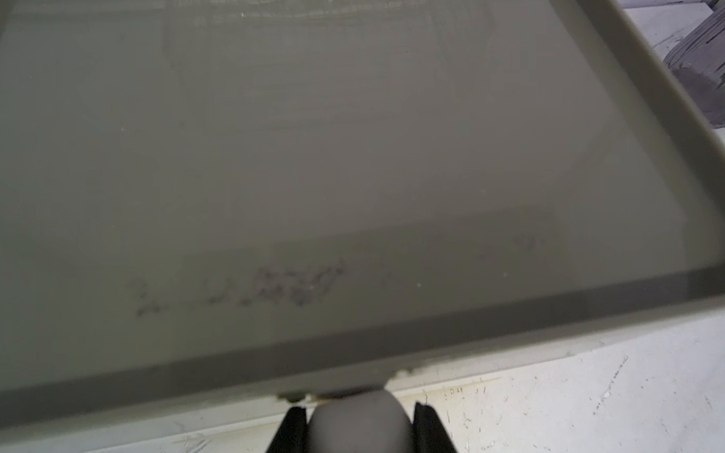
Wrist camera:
### Depth to the small cabinet located at (x=302, y=135), please. Tell me briefly.
9.1 centimeters from the camera.

### The point at (x=571, y=245) — depth? Answer in a sentence.
I'd estimate 8.0 centimeters.

### Depth reading at the point at (x=659, y=139)? Answer in a sentence.
Its depth is about 9.2 centimeters.

### depth from camera for the point at (x=426, y=54)
Tell me briefly.
10.5 centimeters.

### How far back from the lens is the point at (x=538, y=118)? Tell me briefly.
Roughly 9.5 centimeters.

